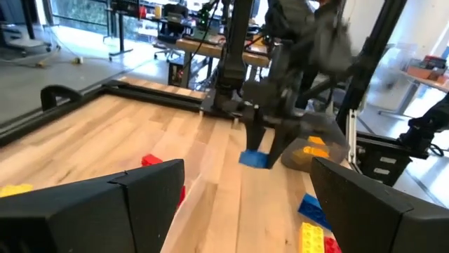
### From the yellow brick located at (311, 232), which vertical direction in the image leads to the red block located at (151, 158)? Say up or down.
Up.

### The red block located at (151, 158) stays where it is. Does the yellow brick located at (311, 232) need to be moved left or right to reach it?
Left.

